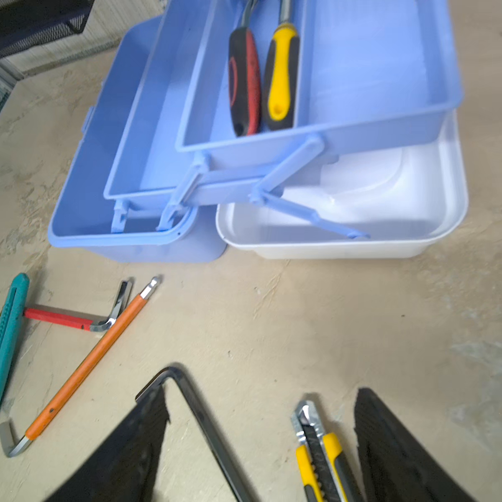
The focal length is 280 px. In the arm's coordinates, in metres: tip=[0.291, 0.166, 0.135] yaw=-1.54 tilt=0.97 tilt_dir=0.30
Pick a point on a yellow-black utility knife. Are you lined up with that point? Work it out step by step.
Yellow-black utility knife: at (319, 452)
Where the gripper would land if it went straight down: (319, 400)
Offset right in the picture ≈ -0.001 m
Offset up in the picture ≈ -0.027 m
Picture right, in the arm's axes = (cos(yaw), sin(yaw)) = (cos(-1.54), sin(-1.54)) = (0.031, -1.000)
Picture up, in the arm's axes = (-sin(yaw), cos(yaw)) = (1.000, 0.031)
Move = offset right * picture right + offset up * picture up = -0.001 * (0.031, -1.000) + (-0.027) * (1.000, 0.031) = (-0.027, 0.000) m
Target = tip + move = (0.291, 0.166) + (-0.027, 0.000) = (0.264, 0.166) m
Length of the move = sqrt((-0.027)^2 + 0.000^2) = 0.027 m
Lined up (within 0.02 m)? 0.027 >= 0.02, so no
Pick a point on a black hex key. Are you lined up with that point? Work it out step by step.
Black hex key: at (206, 417)
Where the gripper would land if it went straight down: (319, 400)
Offset right in the picture ≈ -0.087 m
Offset up in the picture ≈ -0.010 m
Picture right, in the arm's axes = (cos(yaw), sin(yaw)) = (cos(-1.54), sin(-1.54)) = (0.031, -1.000)
Picture up, in the arm's axes = (-sin(yaw), cos(yaw)) = (1.000, 0.031)
Move = offset right * picture right + offset up * picture up = -0.087 * (0.031, -1.000) + (-0.010) * (1.000, 0.031) = (-0.013, 0.087) m
Target = tip + move = (0.291, 0.166) + (-0.013, 0.087) = (0.278, 0.253) m
Length of the move = sqrt((-0.013)^2 + 0.087^2) = 0.088 m
Lined up (within 0.02 m)? 0.088 >= 0.02, so no
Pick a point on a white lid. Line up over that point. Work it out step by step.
White lid: at (363, 208)
Where the gripper would land if it went straight down: (319, 400)
Offset right in the picture ≈ 0.050 m
Offset up in the picture ≈ 0.132 m
Picture right, in the arm's axes = (cos(yaw), sin(yaw)) = (cos(-1.54), sin(-1.54)) = (0.031, -1.000)
Picture up, in the arm's axes = (-sin(yaw), cos(yaw)) = (1.000, 0.031)
Move = offset right * picture right + offset up * picture up = 0.050 * (0.031, -1.000) + 0.132 * (1.000, 0.031) = (0.134, -0.046) m
Target = tip + move = (0.291, 0.166) + (0.134, -0.046) = (0.425, 0.120) m
Length of the move = sqrt(0.134^2 + (-0.046)^2) = 0.142 m
Lined up before moving (within 0.02 m)? 0.142 >= 0.02, so no
